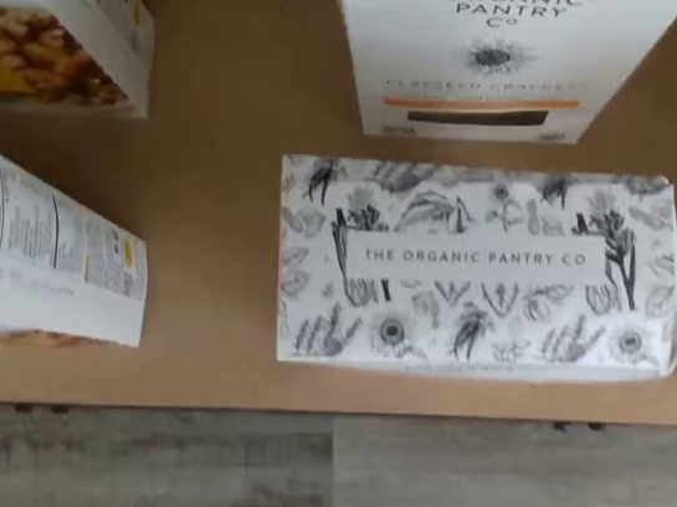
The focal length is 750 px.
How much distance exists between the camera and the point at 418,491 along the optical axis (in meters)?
0.462

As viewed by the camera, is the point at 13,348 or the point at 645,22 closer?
the point at 645,22

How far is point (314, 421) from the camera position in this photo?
474 millimetres

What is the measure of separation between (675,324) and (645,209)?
35 millimetres

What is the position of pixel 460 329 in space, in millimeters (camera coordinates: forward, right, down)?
(223, 37, 23)

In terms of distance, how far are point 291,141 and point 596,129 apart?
0.172m

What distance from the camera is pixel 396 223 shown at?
0.744 feet

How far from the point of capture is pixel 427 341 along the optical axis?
0.224 m

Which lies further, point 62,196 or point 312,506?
point 312,506

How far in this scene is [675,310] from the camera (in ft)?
0.712

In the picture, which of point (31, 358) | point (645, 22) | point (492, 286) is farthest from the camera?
point (31, 358)

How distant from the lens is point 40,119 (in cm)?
43.6

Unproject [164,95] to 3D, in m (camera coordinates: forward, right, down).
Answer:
(0.437, -0.099, -0.090)

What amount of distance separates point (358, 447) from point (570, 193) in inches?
11.45

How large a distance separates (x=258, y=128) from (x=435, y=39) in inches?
6.32

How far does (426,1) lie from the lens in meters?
0.265

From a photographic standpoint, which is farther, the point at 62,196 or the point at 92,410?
the point at 92,410

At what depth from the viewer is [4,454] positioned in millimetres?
482

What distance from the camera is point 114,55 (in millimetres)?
382

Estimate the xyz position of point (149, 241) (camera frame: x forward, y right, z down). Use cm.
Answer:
(42.3, -10.5, -0.6)

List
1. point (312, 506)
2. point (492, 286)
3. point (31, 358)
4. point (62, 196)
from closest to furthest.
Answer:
point (492, 286)
point (62, 196)
point (31, 358)
point (312, 506)

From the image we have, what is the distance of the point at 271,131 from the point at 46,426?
238 millimetres

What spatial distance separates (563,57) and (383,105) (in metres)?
0.096
